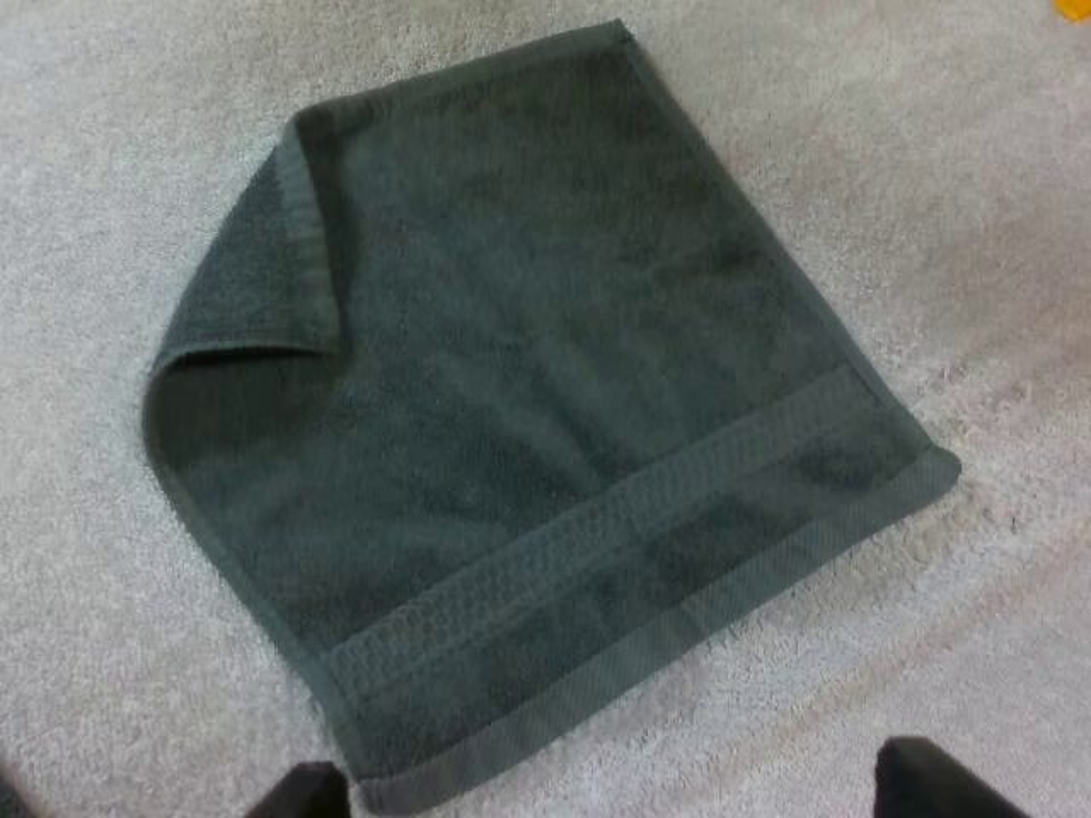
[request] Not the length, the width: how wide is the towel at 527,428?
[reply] 0.262 m
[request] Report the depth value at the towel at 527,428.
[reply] 0.390 m
